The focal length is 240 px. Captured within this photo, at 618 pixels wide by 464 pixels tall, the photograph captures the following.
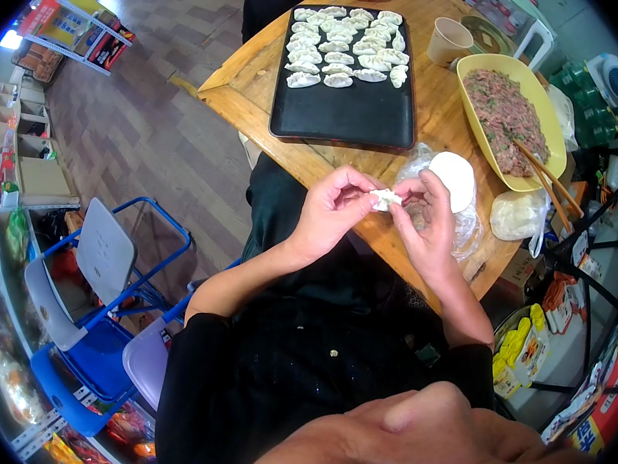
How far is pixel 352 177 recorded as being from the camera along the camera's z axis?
257mm

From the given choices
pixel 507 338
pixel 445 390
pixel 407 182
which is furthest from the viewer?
pixel 507 338

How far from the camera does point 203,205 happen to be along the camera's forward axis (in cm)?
105.0

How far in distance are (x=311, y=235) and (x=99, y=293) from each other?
103.0 cm

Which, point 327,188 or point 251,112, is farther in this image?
point 251,112

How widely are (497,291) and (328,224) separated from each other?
0.946m

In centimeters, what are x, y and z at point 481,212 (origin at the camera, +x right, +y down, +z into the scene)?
(30.1, -3.5, 33.5)

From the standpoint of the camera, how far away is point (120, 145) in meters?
1.068

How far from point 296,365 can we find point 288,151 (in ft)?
0.998

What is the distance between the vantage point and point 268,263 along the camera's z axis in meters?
0.299

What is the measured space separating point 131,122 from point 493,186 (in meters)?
1.764

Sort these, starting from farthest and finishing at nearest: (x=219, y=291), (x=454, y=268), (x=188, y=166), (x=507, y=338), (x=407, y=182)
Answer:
(x=188, y=166) → (x=507, y=338) → (x=219, y=291) → (x=454, y=268) → (x=407, y=182)

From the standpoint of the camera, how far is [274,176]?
377 mm

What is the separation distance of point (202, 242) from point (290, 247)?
0.927 metres

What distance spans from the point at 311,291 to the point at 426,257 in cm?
22.1

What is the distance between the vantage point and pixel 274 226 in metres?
0.387

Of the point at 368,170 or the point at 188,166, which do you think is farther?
the point at 188,166

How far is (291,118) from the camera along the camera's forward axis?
35.2 centimetres

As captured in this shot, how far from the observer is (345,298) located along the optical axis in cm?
41.0

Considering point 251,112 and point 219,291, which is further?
point 251,112

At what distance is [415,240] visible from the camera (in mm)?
248

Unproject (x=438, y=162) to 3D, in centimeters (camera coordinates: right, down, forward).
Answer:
(19.0, -10.3, 30.1)

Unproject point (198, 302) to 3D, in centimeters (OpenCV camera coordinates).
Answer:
(-17.8, 11.4, 34.2)
